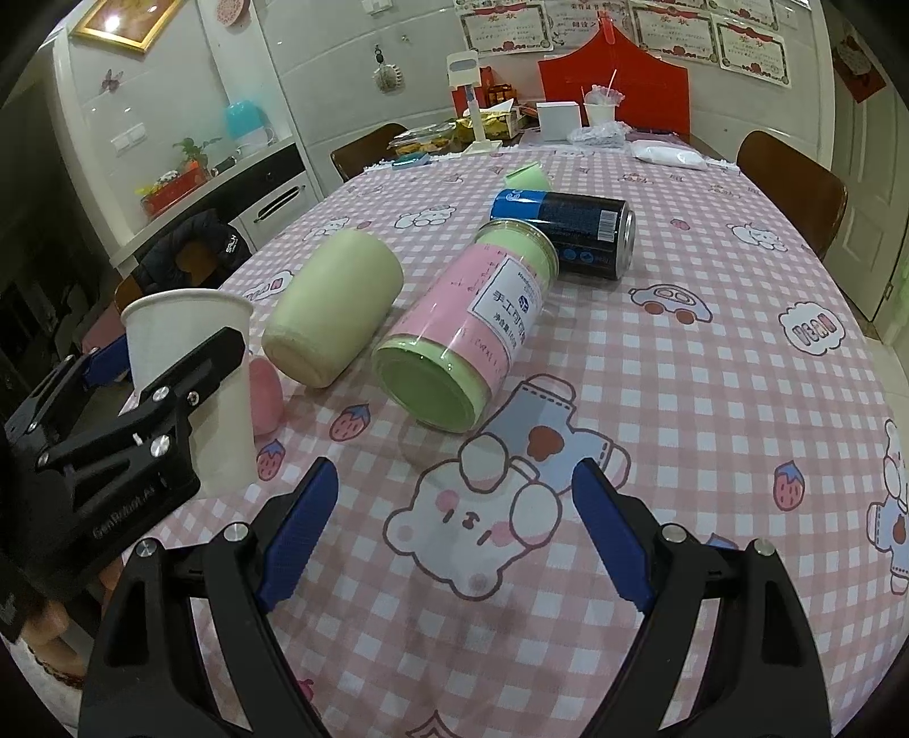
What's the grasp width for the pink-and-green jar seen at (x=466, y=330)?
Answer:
5.9 cm
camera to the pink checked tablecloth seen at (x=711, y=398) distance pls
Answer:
17.2 cm
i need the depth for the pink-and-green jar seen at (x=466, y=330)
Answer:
16.5 cm
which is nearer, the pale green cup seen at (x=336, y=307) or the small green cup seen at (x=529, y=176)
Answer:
the pale green cup
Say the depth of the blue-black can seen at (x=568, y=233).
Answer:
23.6 cm
